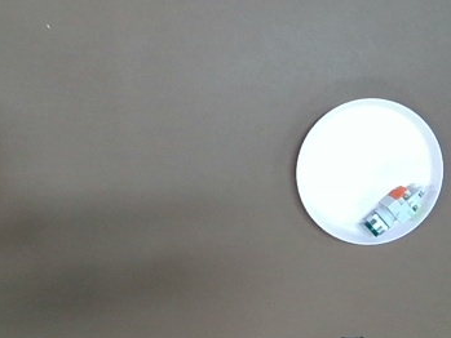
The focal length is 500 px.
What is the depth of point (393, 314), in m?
0.661
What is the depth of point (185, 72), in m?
0.633
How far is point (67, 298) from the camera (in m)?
0.661
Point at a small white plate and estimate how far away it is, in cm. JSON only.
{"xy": [371, 146], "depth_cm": 63.3}
